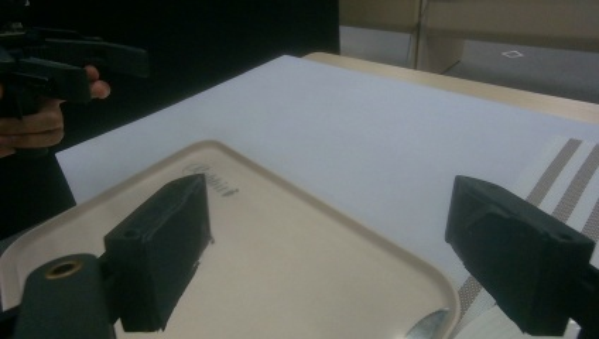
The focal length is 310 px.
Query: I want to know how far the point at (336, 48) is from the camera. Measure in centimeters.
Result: About 140.7 centimeters
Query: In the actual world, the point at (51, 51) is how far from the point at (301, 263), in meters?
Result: About 0.283 meters
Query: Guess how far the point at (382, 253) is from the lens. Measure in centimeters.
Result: About 26.4 centimeters
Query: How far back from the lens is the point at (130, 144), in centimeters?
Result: About 49.2 centimeters
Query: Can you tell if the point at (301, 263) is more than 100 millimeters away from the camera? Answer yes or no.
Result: Yes
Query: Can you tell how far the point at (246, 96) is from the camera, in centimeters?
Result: About 57.7 centimeters
